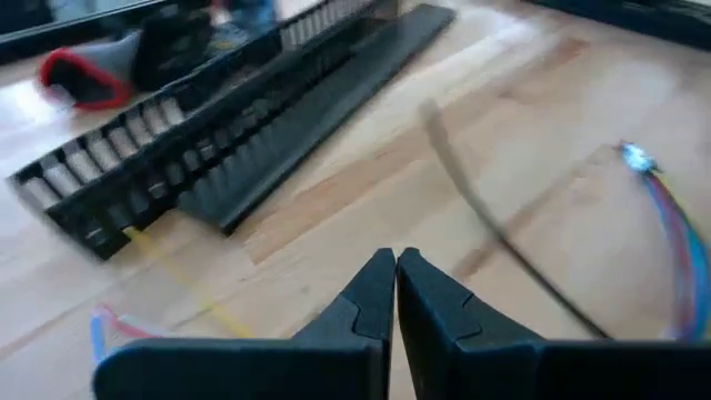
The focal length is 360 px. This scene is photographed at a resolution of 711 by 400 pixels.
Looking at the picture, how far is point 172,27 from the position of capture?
34.2cm

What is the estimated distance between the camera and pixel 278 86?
28.6 cm

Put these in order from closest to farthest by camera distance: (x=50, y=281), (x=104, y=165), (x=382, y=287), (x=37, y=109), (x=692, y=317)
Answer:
(x=382, y=287)
(x=692, y=317)
(x=50, y=281)
(x=104, y=165)
(x=37, y=109)

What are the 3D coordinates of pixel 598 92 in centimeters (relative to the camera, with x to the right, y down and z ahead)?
(21.9, -10.0, 32.5)

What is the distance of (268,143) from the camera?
0.27 metres

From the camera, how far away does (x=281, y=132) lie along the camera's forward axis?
0.28m

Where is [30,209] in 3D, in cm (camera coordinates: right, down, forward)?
(-22.3, 0.5, 24.2)

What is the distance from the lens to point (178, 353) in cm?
3.5

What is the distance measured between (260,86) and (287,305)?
16.6 cm

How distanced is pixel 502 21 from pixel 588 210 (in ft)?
1.01

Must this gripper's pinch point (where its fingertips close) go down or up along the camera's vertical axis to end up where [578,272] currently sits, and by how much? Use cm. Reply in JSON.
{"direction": "down", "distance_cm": 2.1}

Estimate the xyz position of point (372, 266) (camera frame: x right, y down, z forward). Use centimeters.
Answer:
(0.4, 1.6, 9.1)

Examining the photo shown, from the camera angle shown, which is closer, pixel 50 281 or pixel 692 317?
pixel 692 317

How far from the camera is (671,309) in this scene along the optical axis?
0.18m

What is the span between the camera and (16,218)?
23.8cm

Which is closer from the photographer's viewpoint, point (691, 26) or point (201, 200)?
point (201, 200)

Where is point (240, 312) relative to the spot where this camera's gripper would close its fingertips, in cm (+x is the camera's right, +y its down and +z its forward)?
(-7.2, 3.9, 8.1)

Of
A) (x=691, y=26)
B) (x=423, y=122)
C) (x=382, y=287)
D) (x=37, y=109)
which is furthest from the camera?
(x=691, y=26)

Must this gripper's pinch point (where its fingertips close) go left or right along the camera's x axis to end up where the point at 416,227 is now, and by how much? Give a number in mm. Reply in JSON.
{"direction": "right", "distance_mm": 26}

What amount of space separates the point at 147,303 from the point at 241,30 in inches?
12.33

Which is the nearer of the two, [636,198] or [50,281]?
[50,281]

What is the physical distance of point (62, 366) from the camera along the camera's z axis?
0.17m

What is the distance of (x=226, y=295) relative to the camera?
0.20m

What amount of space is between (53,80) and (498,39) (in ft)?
1.43

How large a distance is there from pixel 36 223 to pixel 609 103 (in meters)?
0.45

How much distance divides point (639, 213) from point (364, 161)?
184 mm

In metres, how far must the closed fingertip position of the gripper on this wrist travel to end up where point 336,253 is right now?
0.11
